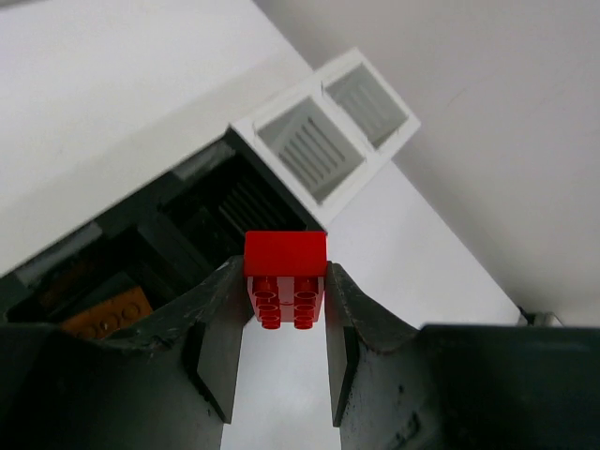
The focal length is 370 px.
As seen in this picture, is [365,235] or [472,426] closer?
[472,426]

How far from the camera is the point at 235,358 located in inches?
4.85

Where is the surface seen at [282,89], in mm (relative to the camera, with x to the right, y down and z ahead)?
(-23, -184, 487)

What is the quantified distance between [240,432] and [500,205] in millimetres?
460

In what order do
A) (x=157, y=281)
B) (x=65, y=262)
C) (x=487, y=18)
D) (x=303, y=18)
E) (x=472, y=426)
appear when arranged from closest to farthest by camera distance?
(x=472, y=426), (x=65, y=262), (x=157, y=281), (x=487, y=18), (x=303, y=18)

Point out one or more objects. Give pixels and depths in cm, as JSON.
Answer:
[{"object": "brown-orange brick", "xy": [103, 315], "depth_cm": 26.6}, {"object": "white bins", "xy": [309, 145], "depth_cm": 35.1}, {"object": "black bins", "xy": [187, 225], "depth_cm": 34.4}, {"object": "red lego", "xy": [285, 267], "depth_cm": 14.0}]

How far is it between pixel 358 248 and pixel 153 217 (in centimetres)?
29.0

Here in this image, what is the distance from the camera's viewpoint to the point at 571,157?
17.40 inches

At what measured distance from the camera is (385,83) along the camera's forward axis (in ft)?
1.246

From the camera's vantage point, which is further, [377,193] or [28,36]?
[377,193]

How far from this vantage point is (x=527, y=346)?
0.033m

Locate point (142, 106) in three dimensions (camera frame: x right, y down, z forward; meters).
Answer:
(-0.166, -0.128, 0.384)

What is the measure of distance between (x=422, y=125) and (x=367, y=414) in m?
0.531

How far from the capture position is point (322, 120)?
0.327 m

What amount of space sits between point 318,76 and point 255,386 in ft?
0.963

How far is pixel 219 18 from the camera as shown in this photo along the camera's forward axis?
47.7 cm

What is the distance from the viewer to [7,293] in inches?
6.95

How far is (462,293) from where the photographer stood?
52.5 cm
